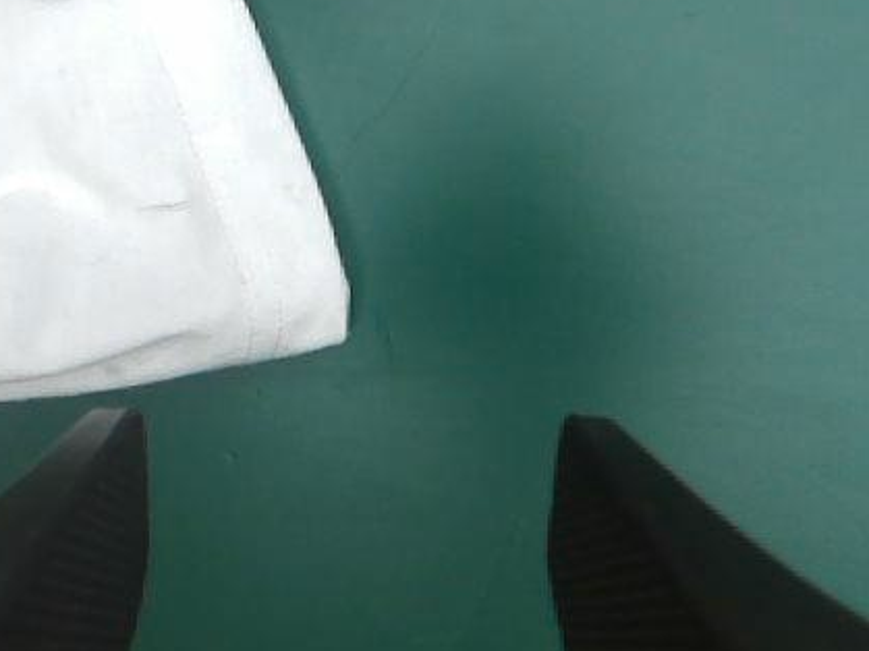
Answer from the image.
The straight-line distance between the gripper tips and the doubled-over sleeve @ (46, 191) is 12.2 cm.
